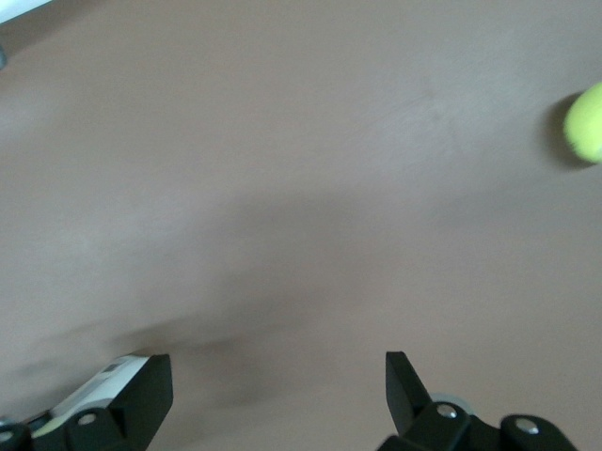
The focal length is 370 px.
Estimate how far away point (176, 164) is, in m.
0.378
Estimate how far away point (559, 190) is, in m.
0.341
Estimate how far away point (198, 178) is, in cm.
37.8
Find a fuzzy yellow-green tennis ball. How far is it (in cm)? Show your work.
Pixel: (584, 116)
Edges: (583, 94), (583, 159)
Size in the image = 159 − 94 = 65 px
True size ≈ 5.4 cm
Depth = focal length × true size / size in the image = 370 × 5.4 / 65 = 30.7 cm
